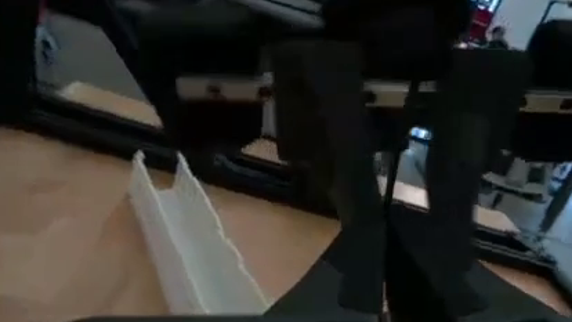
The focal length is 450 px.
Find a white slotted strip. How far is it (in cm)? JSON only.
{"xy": [194, 239], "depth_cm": 42.9}
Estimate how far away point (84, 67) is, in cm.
257.9
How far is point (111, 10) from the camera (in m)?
0.454
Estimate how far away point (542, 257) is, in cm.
65.0
